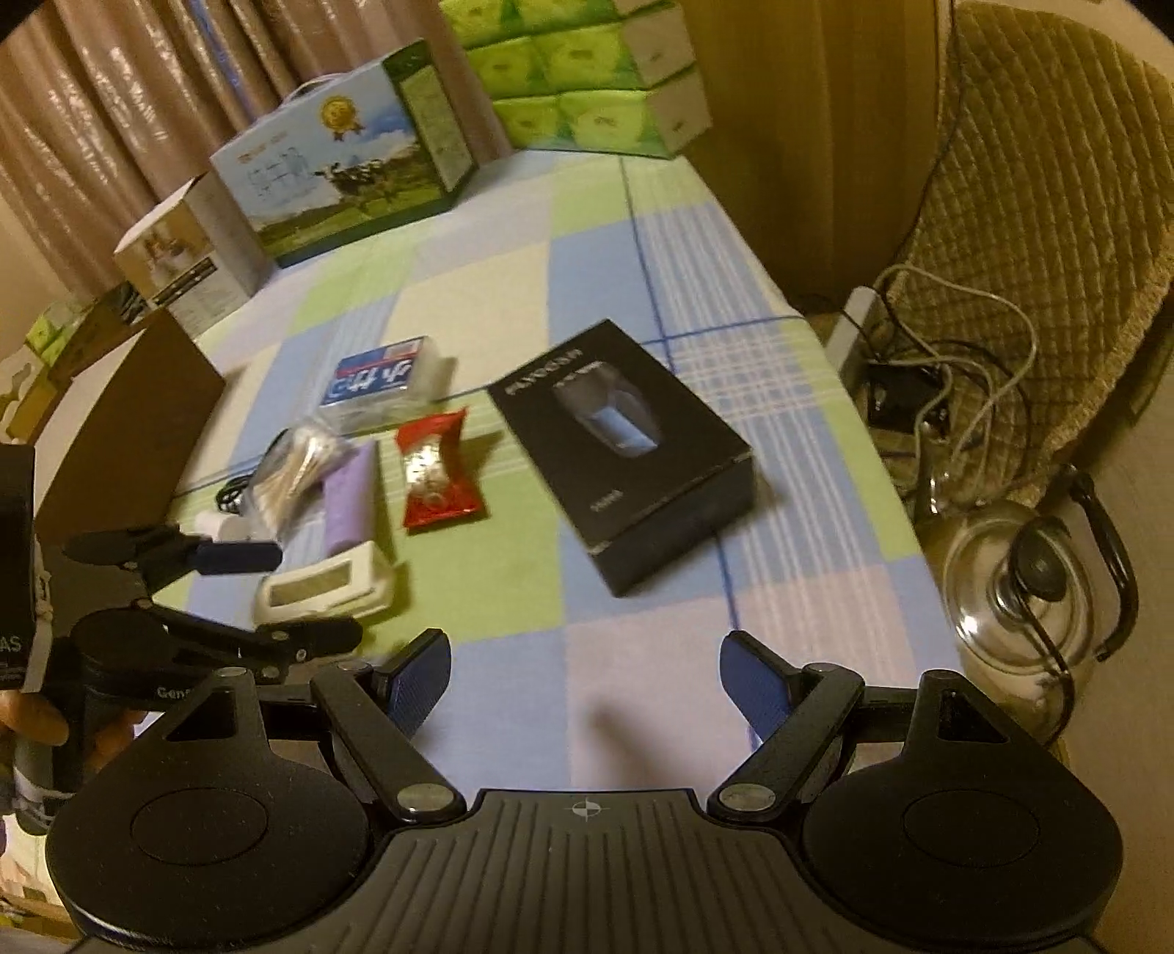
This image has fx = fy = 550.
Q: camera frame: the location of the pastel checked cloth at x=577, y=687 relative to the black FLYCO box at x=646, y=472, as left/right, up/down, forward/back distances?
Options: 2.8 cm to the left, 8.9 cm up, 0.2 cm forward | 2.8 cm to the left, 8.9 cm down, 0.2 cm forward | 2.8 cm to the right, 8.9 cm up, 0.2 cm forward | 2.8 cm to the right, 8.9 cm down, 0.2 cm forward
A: 2.8 cm to the left, 8.9 cm down, 0.2 cm forward
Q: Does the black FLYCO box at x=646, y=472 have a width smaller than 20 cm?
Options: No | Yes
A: Yes
